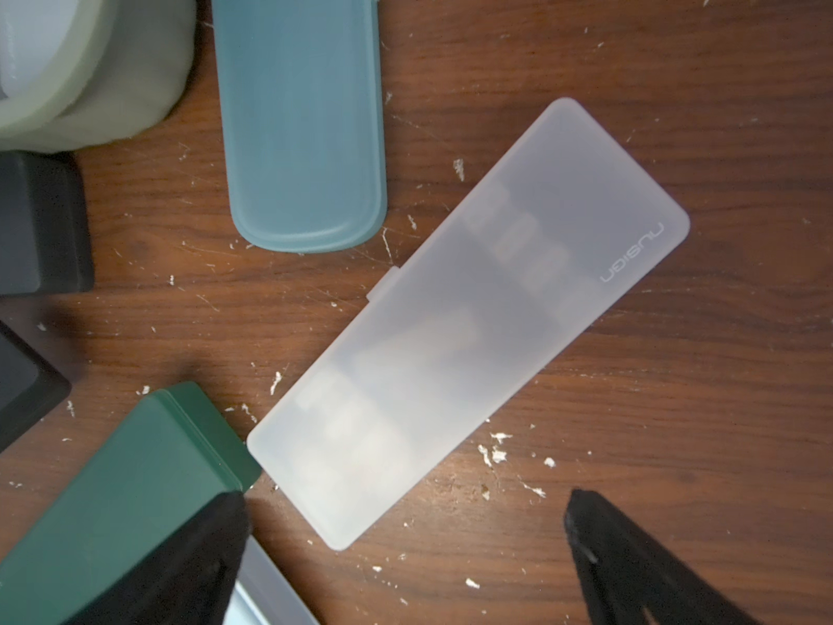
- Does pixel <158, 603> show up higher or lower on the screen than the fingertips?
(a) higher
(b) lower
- (b) lower
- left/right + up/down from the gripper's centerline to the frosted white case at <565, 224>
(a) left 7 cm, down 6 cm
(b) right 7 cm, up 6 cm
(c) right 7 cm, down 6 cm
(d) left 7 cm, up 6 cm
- (b) right 7 cm, up 6 cm
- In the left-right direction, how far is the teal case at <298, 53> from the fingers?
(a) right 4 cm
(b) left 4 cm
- (b) left 4 cm
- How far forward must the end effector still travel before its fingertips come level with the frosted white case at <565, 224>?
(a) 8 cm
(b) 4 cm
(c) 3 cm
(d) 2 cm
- (a) 8 cm
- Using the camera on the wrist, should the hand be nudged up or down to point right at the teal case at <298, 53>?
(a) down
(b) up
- (b) up
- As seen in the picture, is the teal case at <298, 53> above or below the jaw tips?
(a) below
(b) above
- (b) above
